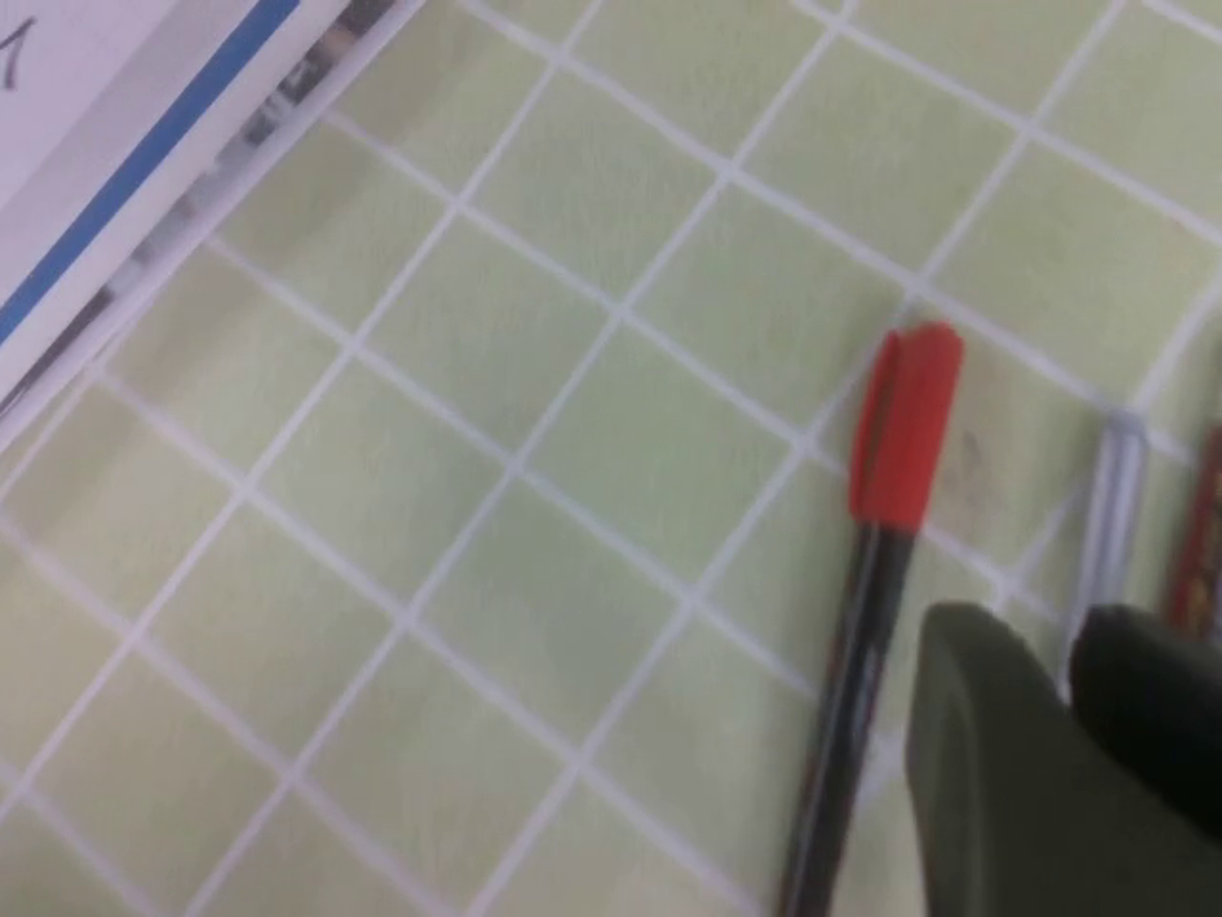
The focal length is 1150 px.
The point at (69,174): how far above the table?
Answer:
1.2 inches.
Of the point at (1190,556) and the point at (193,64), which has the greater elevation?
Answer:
The point at (193,64).
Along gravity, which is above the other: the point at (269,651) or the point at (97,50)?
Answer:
The point at (97,50).
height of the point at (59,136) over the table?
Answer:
1.4 inches.
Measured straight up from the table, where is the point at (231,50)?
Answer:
0.8 inches.
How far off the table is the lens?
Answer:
9.4 inches.
